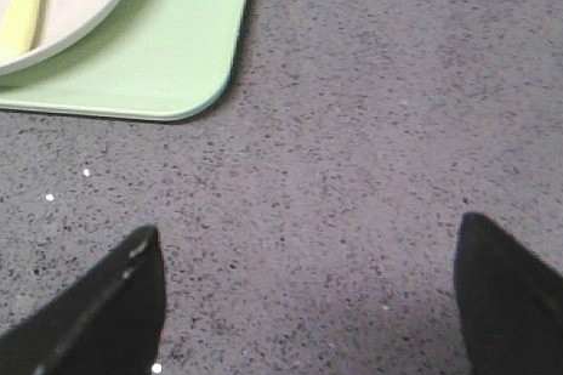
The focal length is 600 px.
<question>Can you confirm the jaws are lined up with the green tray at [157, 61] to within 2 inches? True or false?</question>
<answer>false</answer>
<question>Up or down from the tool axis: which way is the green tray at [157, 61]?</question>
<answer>down</answer>
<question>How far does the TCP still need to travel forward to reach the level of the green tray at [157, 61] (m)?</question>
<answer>0.243</answer>
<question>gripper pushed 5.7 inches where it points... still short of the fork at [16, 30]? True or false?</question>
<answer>true</answer>
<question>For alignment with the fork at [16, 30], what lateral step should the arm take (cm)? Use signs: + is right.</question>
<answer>-18.1</answer>
